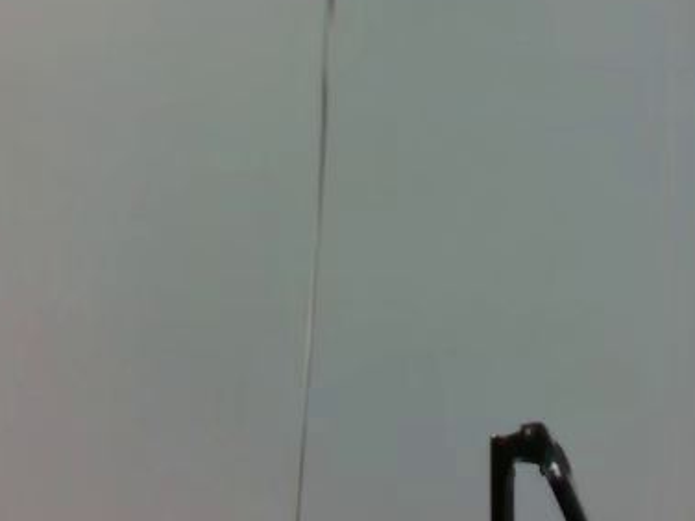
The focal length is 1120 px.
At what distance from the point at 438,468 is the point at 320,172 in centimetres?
17.5

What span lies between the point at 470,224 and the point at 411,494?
0.15 meters

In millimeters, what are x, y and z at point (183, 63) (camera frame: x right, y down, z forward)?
(-89, -107, 615)

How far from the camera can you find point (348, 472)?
23.77 inches

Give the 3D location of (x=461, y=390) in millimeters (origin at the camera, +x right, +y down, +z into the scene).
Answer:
(63, 73, 620)

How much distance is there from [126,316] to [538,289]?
0.23 m

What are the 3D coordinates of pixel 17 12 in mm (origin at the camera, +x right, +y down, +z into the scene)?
(-173, -131, 604)

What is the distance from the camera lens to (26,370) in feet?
1.91

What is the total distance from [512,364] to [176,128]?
0.745ft

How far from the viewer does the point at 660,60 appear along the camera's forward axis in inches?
25.86

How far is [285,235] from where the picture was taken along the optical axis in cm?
61.4

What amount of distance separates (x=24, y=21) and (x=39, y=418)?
20.8 cm

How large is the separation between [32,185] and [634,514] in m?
0.37

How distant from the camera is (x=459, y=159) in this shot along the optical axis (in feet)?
2.08

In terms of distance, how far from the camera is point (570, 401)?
24.75 inches

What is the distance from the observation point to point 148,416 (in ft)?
1.94

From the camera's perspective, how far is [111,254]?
0.60 meters

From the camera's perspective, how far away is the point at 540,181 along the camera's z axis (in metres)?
0.64
